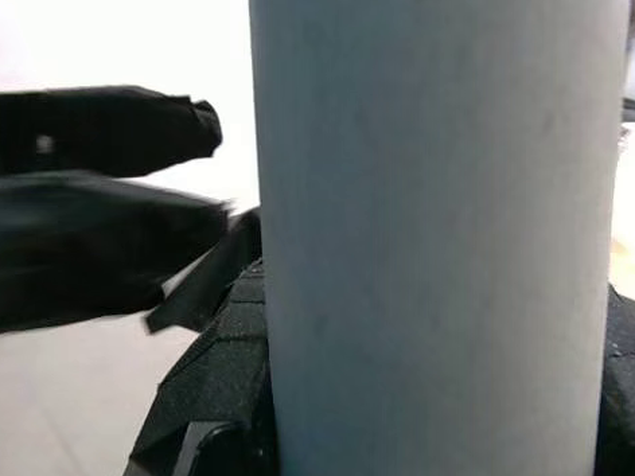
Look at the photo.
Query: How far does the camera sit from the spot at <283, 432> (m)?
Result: 0.064 m
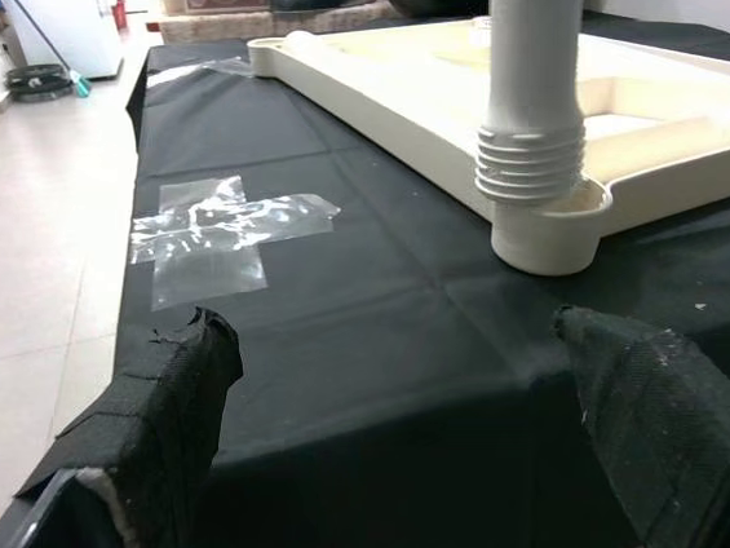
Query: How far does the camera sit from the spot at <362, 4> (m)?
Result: 1.251 m
